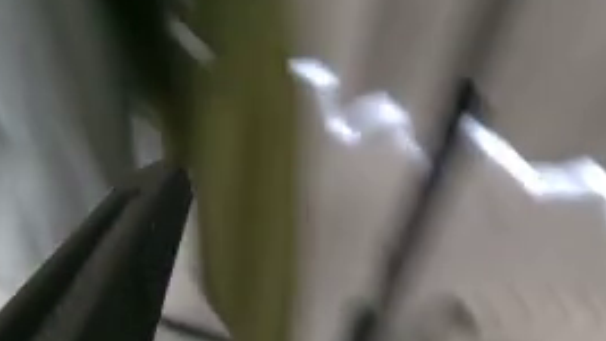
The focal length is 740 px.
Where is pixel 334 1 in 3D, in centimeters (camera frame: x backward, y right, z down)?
(-129.5, 6.1, -29.6)

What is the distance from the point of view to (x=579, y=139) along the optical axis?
1.370 metres

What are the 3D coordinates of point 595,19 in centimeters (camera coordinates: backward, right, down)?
(-115.0, 48.0, -24.9)

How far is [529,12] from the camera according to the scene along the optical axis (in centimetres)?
118.4

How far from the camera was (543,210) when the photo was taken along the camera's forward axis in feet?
4.638

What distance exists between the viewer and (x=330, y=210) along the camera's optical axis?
1.333 metres

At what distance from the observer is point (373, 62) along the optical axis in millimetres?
1362

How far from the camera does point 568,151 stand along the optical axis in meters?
1.407

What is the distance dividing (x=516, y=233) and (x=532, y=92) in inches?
10.66

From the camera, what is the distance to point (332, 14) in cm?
132.0

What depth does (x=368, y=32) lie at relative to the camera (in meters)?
1.310

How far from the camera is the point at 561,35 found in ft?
3.929

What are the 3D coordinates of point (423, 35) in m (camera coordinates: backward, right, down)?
(-1.289, 0.217, -0.240)
